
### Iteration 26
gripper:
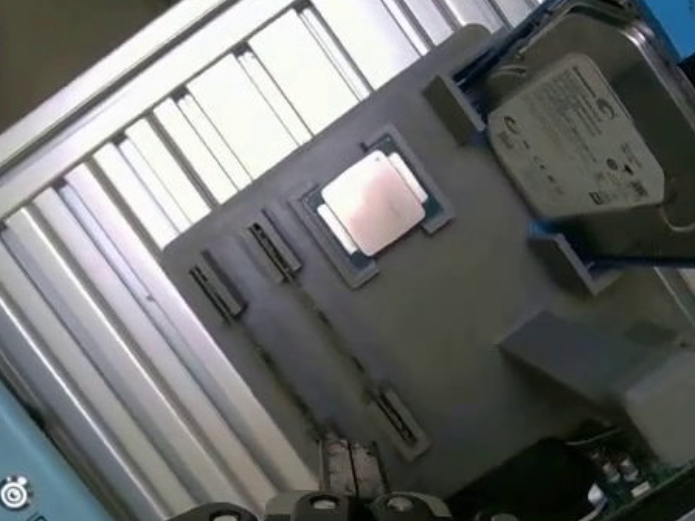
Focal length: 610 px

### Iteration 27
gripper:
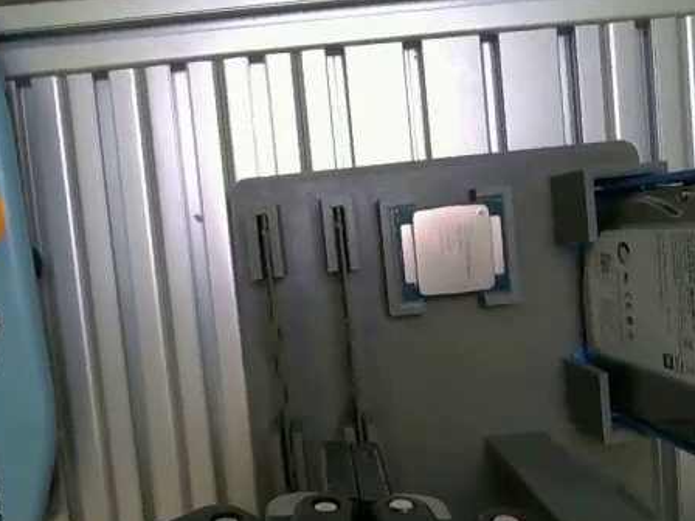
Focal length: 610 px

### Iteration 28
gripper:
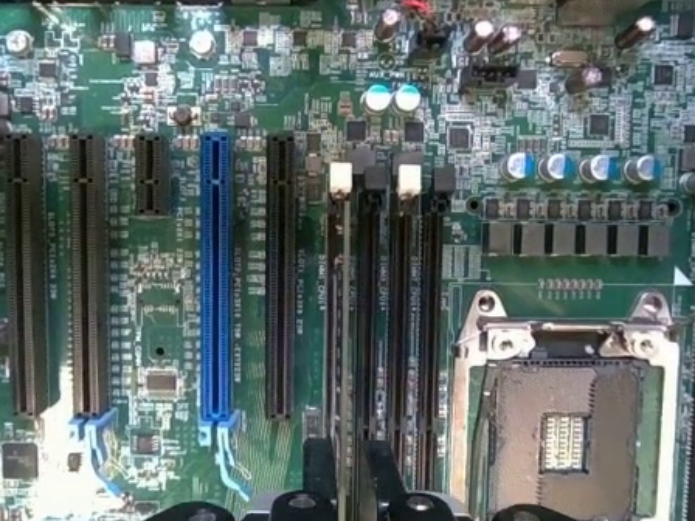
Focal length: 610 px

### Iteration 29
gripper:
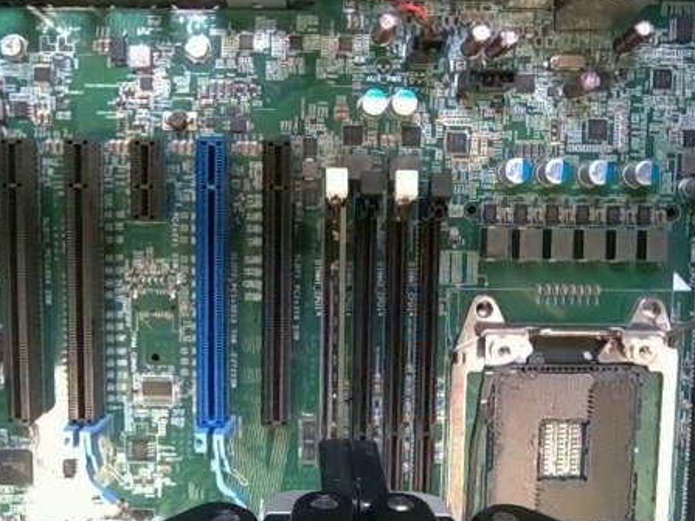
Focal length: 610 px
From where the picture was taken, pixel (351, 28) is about 0.197 m away.
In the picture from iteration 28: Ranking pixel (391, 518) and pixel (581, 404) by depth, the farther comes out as pixel (581, 404).
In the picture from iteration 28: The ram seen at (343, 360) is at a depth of 0.195 m.
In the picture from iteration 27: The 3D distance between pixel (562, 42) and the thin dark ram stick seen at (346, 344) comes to 0.195 m.
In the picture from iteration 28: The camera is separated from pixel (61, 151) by 0.191 m.
